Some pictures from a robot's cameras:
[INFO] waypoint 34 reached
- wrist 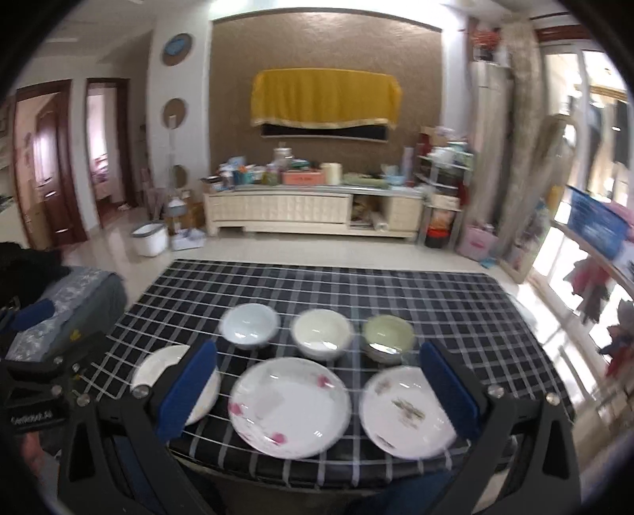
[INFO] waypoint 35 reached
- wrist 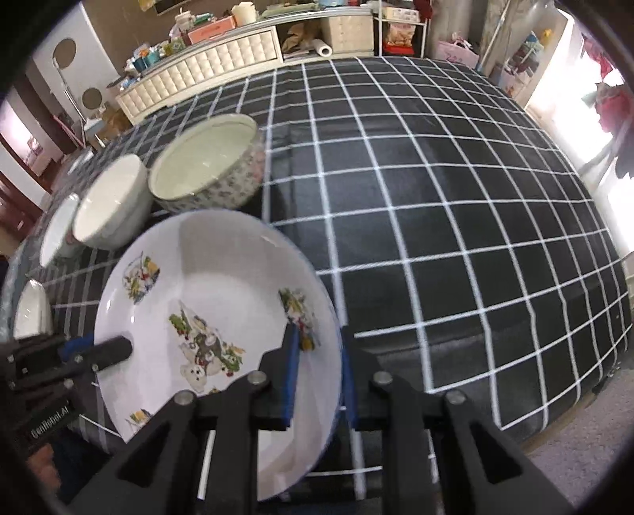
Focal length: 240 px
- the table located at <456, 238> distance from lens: 173 millimetres
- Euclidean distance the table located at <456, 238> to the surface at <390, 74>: 316 millimetres
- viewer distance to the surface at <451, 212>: 182 millimetres
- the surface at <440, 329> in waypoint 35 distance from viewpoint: 149 millimetres
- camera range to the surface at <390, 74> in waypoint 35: 290 millimetres
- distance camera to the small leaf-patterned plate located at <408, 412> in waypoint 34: 348 millimetres
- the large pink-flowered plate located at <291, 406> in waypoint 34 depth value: 363 millimetres
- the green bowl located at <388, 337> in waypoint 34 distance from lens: 490 millimetres
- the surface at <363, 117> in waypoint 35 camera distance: 242 millimetres
